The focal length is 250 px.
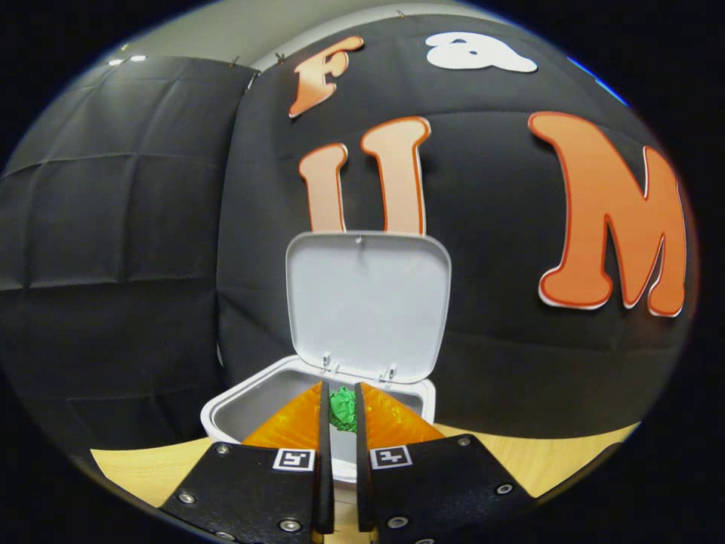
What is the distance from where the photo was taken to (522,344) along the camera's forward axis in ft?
1.042

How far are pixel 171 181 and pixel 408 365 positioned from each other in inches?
32.91

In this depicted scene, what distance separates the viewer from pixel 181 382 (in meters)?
0.642

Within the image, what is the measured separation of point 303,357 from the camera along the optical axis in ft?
1.197

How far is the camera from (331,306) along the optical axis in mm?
337

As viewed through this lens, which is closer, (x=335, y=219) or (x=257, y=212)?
(x=335, y=219)

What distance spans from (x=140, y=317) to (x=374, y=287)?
75.4 cm

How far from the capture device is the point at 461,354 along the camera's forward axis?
0.380 metres

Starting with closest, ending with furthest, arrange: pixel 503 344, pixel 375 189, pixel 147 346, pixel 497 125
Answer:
1. pixel 497 125
2. pixel 503 344
3. pixel 375 189
4. pixel 147 346

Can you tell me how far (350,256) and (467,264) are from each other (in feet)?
0.602

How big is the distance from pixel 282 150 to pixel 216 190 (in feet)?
1.110

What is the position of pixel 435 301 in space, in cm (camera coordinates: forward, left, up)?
(29.3, -9.2, -4.0)

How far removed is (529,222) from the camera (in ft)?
0.920

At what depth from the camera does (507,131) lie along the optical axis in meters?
0.257

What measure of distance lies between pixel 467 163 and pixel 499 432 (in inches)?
23.59

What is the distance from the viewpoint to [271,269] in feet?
2.052

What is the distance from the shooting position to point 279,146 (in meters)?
0.540

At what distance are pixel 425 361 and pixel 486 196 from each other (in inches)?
11.18

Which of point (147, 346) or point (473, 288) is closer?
point (473, 288)

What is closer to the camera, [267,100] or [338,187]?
[338,187]

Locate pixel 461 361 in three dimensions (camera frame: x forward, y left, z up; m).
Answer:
(0.381, -0.182, -0.177)

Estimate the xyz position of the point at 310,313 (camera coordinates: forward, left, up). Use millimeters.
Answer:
(348, 77, -71)

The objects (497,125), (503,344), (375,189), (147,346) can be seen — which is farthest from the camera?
(147,346)
